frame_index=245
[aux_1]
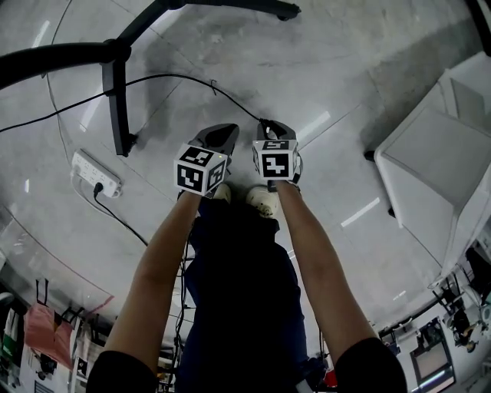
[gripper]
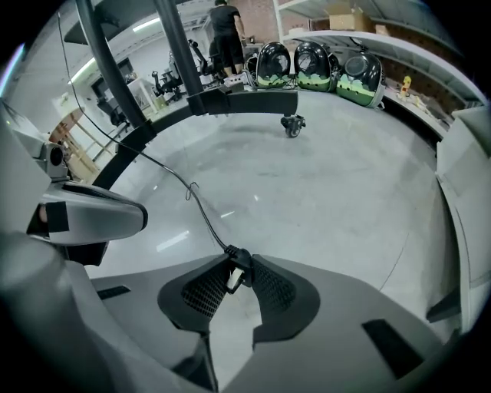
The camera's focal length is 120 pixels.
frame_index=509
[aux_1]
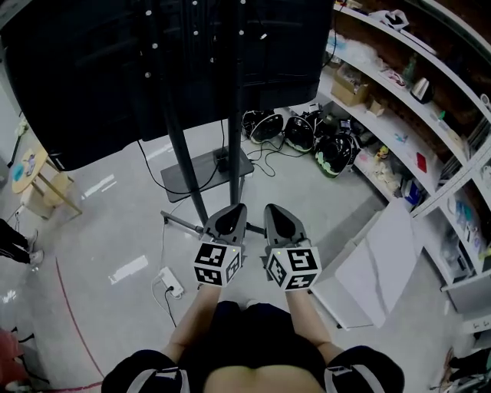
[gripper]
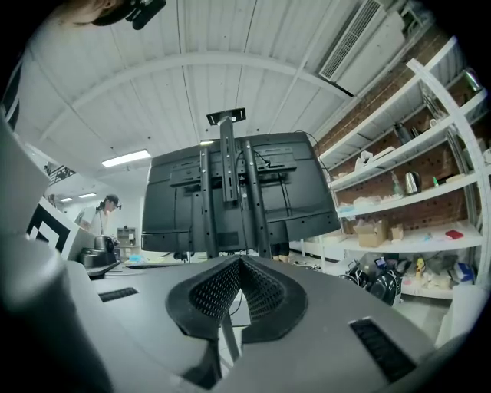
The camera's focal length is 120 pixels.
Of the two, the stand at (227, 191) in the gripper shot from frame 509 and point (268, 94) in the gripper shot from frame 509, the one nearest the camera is the stand at (227, 191) in the gripper shot from frame 509.
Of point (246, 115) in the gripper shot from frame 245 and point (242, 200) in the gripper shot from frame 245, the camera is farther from point (246, 115) in the gripper shot from frame 245.
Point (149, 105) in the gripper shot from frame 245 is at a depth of 1.904 metres.
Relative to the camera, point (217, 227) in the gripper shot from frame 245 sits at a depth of 0.184 metres.
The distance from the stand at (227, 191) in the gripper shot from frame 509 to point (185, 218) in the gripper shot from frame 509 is 0.283 metres.
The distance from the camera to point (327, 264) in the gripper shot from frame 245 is 0.125 metres.
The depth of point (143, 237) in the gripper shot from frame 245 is 0.198 metres.
